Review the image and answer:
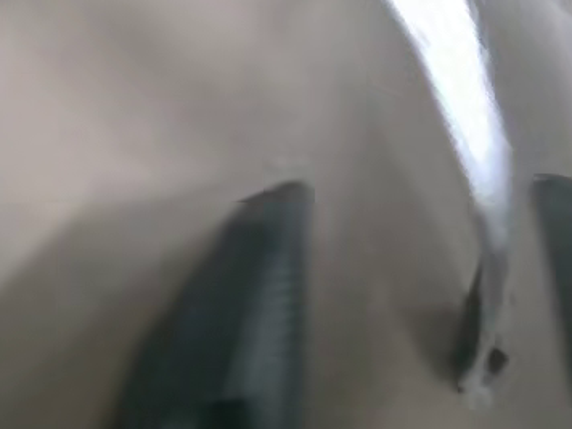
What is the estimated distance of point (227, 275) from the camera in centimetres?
7.1

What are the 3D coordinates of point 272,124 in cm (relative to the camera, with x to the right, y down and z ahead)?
(-0.2, -1.5, 10.9)

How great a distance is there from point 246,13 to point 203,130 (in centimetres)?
3.1

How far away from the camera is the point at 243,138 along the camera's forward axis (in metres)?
0.10

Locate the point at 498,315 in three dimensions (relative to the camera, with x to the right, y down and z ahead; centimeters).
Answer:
(3.3, 1.6, 9.7)

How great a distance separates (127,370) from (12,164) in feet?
0.10

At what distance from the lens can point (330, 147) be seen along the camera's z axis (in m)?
0.11

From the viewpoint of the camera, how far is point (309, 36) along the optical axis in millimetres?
125

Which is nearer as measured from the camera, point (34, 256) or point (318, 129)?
point (34, 256)

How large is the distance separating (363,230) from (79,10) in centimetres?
5.5

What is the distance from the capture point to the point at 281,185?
9.3 centimetres

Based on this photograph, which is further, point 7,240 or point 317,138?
point 317,138

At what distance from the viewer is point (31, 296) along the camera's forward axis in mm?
77

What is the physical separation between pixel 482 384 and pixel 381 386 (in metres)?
0.02

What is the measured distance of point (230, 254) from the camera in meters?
0.07

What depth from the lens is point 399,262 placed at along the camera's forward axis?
0.10m

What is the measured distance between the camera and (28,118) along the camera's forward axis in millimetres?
86

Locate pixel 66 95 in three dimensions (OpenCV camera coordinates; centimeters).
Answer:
(-3.0, -1.6, 9.0)

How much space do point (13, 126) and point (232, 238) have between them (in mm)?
32
